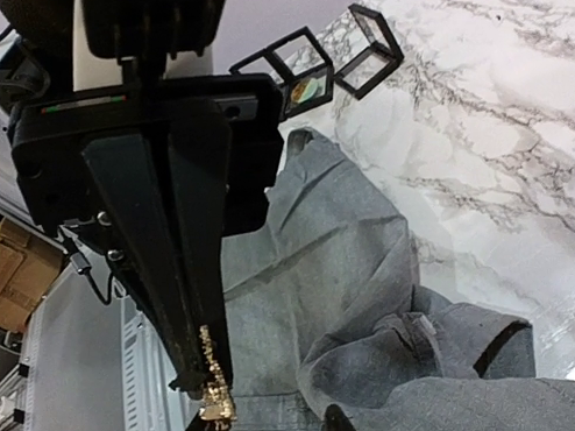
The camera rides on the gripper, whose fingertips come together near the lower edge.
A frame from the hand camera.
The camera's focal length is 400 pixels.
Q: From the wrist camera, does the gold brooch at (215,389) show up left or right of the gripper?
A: left
